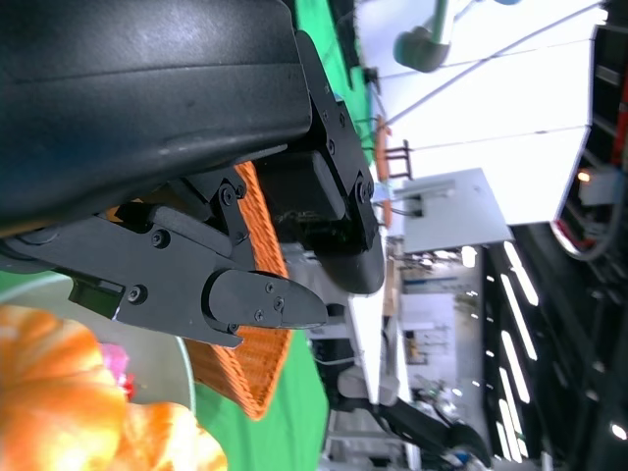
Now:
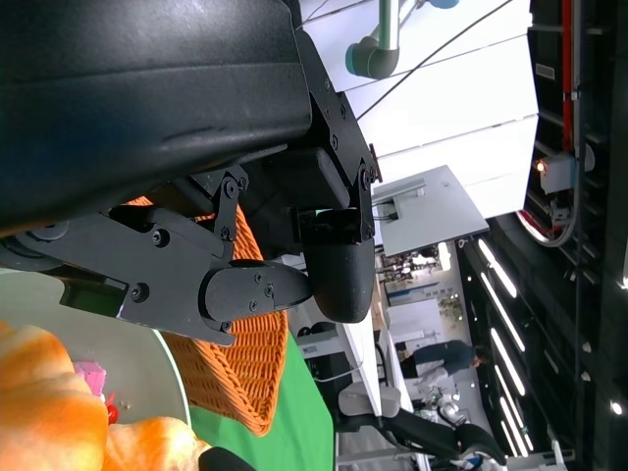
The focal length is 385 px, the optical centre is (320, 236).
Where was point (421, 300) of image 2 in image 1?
[437, 293]
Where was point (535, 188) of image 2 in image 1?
[573, 197]
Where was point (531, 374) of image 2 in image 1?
[537, 383]
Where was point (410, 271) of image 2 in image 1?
[430, 263]
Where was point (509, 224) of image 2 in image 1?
[540, 230]
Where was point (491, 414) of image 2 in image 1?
[489, 414]
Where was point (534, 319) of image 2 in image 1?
[548, 329]
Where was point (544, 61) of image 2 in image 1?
[608, 64]
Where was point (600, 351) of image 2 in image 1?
[611, 372]
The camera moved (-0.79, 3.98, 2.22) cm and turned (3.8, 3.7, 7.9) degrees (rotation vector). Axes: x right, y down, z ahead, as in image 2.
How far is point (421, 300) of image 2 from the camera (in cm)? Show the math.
Match in image 1: (437, 293)
Lens distortion: small
Corrected for the turn = (437, 293) rotated by (-3.8, -3.7, -7.9) degrees = (420, 303)
Parallax in y = 303 - 300 = 3 px, too small to triangulate
Estimated depth ≈ 486.4 cm
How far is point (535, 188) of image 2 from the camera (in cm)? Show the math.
Match in image 1: (573, 197)
Lens distortion: small
Corrected for the turn = (573, 197) rotated by (-3.8, -3.7, -7.9) degrees = (532, 192)
Parallax in y = 192 - 188 = 4 px, too small to triangulate
Estimated depth ≈ 433.0 cm
